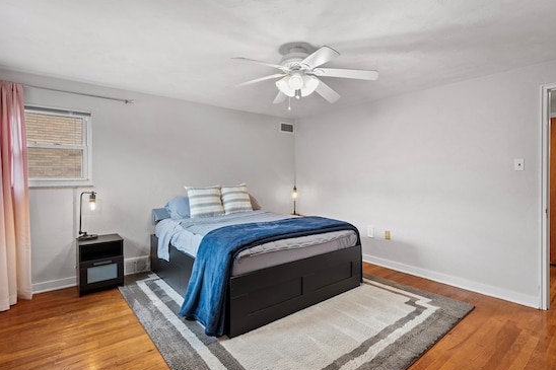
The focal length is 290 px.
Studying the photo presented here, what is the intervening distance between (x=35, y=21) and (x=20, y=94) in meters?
1.34

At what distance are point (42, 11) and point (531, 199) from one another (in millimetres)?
4287

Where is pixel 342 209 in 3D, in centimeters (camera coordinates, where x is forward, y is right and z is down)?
(460, 104, 39)

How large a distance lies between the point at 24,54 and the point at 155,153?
5.38 ft

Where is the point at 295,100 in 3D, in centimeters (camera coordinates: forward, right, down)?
(418, 27, -123)

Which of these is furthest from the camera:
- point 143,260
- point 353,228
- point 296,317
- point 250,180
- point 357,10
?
point 250,180

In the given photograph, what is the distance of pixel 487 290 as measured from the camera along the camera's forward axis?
9.94ft

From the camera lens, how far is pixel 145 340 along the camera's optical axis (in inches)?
90.6

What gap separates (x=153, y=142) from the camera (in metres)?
3.96

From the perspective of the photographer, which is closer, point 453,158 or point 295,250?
point 295,250

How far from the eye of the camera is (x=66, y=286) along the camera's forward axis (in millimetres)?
3418

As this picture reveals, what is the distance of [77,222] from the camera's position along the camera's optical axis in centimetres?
346

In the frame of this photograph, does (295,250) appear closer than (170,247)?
Yes

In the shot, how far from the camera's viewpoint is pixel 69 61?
280 cm

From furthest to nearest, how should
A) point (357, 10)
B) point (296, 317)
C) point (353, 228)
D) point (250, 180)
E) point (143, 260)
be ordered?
point (250, 180), point (143, 260), point (353, 228), point (296, 317), point (357, 10)

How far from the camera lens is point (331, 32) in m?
2.10

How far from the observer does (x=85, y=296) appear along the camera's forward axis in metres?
3.14

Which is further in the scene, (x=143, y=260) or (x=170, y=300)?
(x=143, y=260)

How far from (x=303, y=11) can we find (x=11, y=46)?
2.48 meters

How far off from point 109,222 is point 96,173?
24.0 inches

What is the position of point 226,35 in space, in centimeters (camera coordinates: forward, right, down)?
(220, -39, -114)

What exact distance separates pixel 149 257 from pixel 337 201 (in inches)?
112

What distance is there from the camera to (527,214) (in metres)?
2.75
